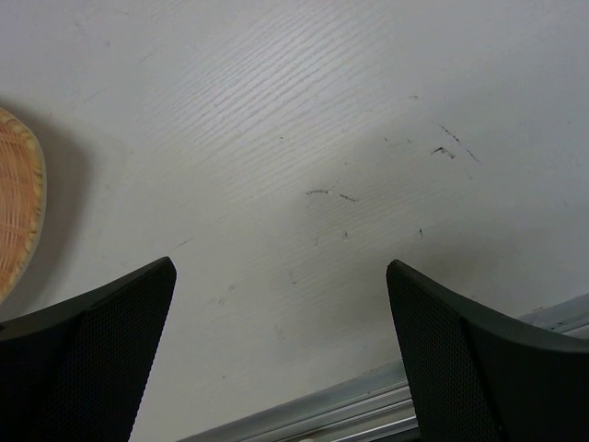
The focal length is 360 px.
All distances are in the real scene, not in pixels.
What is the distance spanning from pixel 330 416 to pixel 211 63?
0.286 meters

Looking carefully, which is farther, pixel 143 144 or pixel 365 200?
pixel 143 144

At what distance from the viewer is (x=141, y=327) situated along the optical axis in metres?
0.118

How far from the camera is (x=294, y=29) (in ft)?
0.763

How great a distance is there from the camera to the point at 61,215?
30.1 cm

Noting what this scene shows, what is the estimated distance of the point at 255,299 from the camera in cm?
27.9

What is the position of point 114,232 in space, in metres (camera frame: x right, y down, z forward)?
(-0.147, 0.005, 0.293)

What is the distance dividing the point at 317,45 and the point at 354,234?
0.127 m

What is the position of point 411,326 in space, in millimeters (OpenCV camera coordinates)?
(39, 33, 118)

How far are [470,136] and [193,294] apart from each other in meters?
0.231

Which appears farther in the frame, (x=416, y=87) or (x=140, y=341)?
(x=416, y=87)

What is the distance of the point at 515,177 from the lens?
0.224 meters

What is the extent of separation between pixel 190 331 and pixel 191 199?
0.365 ft

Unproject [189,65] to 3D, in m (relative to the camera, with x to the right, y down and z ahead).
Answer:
(-0.074, -0.113, 0.252)

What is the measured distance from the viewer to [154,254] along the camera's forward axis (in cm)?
29.0

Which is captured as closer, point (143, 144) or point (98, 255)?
point (143, 144)

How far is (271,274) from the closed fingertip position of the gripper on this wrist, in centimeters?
12.5

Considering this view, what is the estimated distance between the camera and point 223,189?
266 millimetres

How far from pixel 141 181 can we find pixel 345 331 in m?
0.194

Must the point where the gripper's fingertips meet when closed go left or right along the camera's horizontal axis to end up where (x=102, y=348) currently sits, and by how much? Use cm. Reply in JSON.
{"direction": "left", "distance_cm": 4.5}

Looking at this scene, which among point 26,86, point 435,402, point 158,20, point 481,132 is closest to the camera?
point 435,402

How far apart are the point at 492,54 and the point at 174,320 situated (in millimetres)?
296

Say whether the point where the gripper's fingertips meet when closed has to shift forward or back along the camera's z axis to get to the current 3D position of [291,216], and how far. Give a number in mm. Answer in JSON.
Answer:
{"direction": "forward", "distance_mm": 110}

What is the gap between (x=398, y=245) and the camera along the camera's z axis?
9.75 inches

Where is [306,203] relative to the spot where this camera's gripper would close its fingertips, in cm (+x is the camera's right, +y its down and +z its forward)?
(1.5, -3.3, 10.6)

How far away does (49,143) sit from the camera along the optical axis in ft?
0.947

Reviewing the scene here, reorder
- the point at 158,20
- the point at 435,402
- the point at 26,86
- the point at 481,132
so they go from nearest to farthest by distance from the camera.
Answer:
1. the point at 435,402
2. the point at 481,132
3. the point at 158,20
4. the point at 26,86
